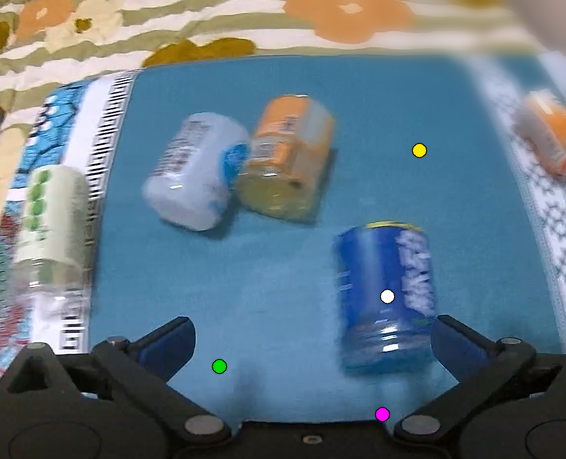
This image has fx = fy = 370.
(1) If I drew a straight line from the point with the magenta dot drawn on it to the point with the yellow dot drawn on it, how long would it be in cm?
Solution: approximately 23.3 centimeters
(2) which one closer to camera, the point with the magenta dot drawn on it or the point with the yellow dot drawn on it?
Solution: the point with the magenta dot drawn on it
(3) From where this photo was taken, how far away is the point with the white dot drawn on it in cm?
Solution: approximately 20.2 centimeters
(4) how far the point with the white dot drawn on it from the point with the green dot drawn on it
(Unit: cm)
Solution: approximately 13.0 centimeters
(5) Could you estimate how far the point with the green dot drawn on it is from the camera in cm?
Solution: approximately 24.7 centimeters
